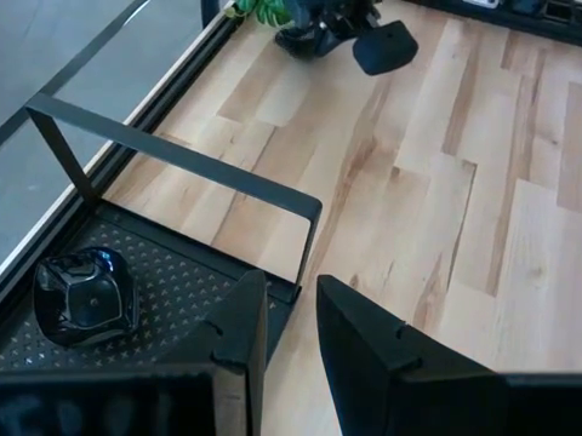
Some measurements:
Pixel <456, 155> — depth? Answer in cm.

47.0 cm.

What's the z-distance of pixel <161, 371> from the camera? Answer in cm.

3.6 cm.

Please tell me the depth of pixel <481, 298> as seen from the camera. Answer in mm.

381 mm.

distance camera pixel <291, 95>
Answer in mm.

503 mm.

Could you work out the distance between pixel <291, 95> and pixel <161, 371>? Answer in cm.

49.8 cm.

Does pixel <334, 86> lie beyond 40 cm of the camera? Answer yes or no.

Yes.

